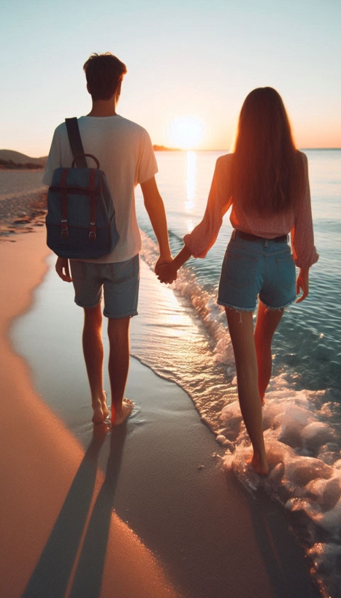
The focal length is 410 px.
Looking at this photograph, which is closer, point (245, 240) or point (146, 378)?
point (245, 240)

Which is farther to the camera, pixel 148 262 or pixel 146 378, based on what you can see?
pixel 148 262

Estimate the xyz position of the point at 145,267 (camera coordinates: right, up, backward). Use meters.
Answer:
(-0.49, 0.61, -7.90)

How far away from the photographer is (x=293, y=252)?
239 cm

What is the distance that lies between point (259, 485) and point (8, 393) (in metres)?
1.85

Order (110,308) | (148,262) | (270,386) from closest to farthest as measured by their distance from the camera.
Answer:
1. (110,308)
2. (270,386)
3. (148,262)

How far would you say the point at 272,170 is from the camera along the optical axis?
1.96 m

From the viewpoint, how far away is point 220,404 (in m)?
3.03

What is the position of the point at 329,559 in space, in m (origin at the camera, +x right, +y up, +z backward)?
(0.70, -1.15, -1.83)

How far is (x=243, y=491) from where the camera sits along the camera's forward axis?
220 cm

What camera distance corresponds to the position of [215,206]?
209 centimetres

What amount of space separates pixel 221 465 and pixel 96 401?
905 mm

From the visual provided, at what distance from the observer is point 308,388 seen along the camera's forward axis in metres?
3.38

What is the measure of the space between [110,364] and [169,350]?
4.61ft

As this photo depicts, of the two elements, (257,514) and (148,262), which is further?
(148,262)

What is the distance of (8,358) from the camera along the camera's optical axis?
11.5 ft

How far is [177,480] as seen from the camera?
2.26m

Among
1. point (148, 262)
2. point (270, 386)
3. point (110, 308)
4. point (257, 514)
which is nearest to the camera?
point (257, 514)

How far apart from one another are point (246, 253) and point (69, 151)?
1.10 meters

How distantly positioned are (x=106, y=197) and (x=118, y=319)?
2.41ft

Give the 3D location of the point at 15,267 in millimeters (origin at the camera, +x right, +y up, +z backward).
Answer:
(-2520, 523, -6595)

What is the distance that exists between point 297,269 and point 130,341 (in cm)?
551

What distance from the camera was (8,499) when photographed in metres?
2.04
